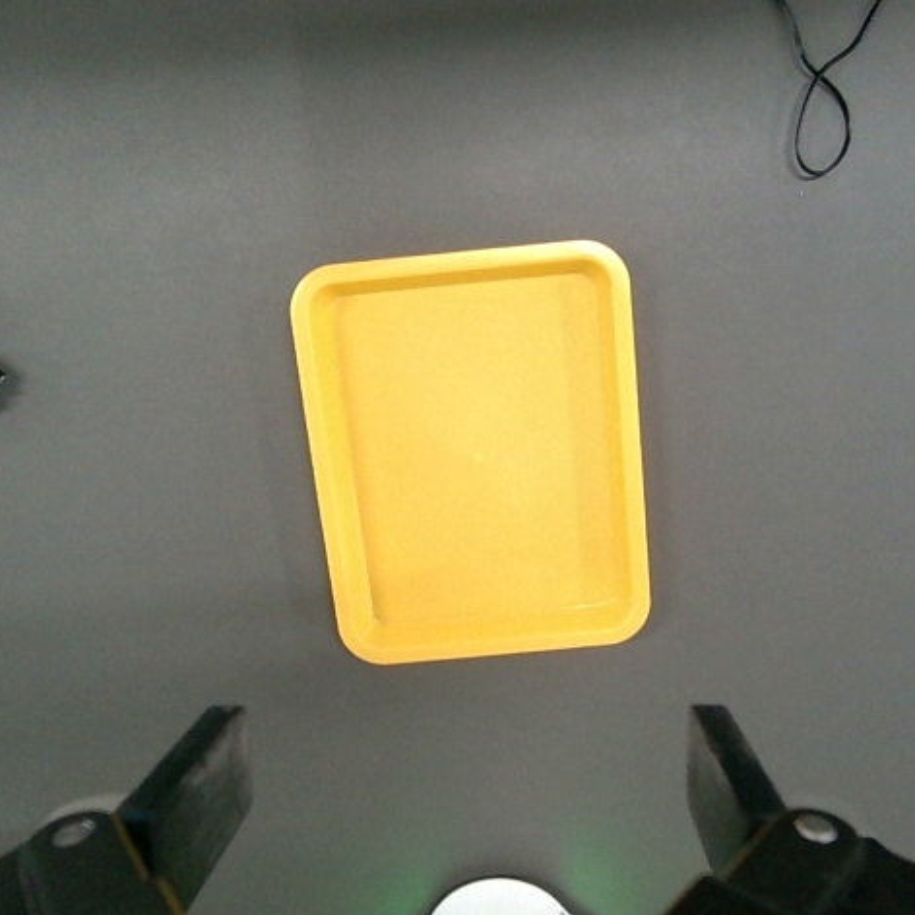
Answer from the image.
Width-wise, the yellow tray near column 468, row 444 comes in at 26.7 cm.
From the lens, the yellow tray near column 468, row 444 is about 63.3 cm away.
